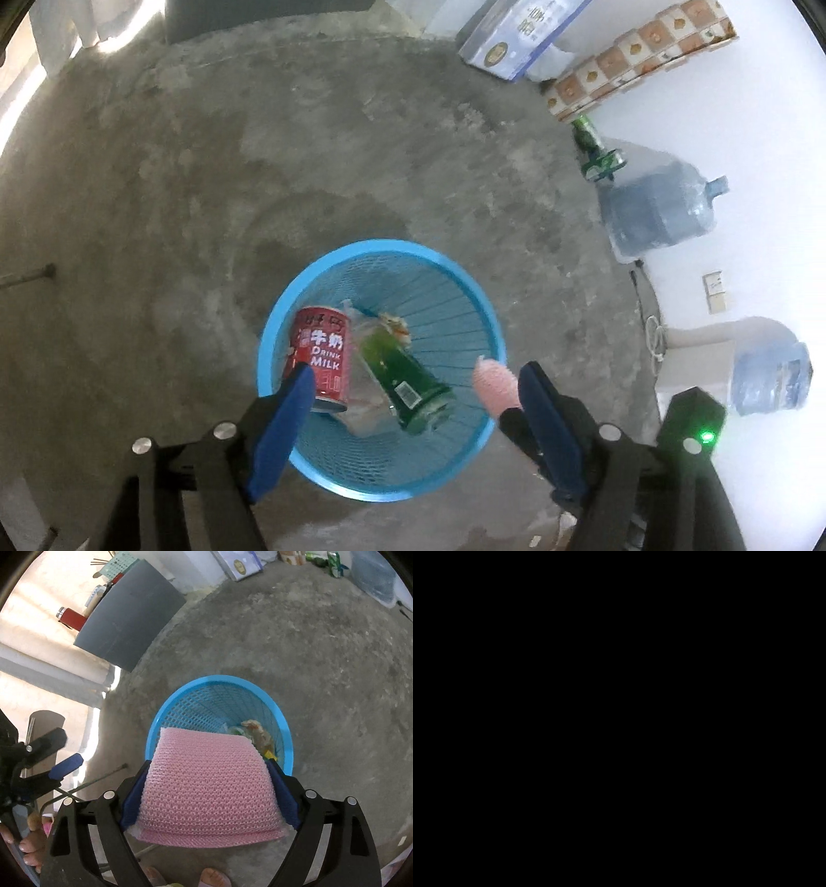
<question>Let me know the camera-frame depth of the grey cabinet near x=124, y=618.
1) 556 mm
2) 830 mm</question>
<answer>1</answer>
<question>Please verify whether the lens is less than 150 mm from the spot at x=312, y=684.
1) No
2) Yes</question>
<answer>1</answer>
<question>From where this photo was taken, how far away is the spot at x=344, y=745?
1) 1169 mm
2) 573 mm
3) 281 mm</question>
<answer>3</answer>
